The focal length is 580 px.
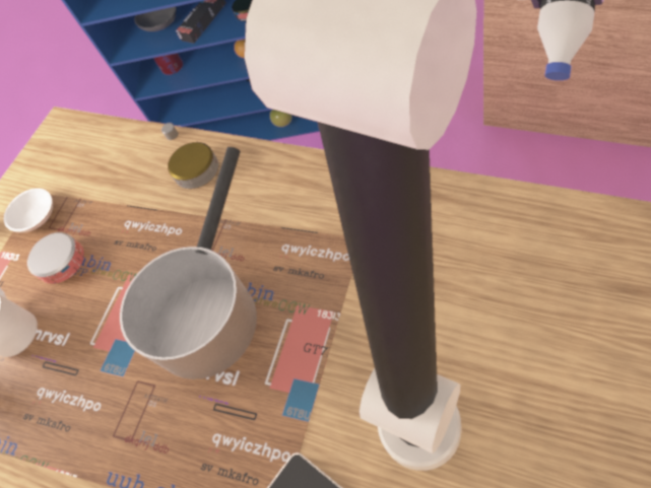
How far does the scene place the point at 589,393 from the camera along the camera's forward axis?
2.394ft

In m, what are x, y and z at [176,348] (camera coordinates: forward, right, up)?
(0.892, -0.223, -0.156)

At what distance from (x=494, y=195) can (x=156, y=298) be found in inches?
21.51

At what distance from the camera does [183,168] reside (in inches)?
40.61

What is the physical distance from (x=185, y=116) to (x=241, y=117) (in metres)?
0.23

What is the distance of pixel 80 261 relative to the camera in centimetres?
101.1

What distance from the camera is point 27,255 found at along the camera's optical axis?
1.06m

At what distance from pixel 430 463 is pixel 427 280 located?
37.5 cm

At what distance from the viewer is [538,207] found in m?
0.88

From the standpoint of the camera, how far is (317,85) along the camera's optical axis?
26.4cm

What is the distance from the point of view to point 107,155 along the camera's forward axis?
44.95 inches

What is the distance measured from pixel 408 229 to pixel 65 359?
755mm

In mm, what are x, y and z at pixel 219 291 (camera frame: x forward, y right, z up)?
(924, -164, -74)

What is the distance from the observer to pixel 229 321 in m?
0.80

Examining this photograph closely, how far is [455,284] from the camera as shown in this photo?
2.771 feet

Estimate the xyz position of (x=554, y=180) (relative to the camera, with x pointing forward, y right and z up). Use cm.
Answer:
(175.4, 70.0, 19.6)

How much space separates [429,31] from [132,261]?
852 mm
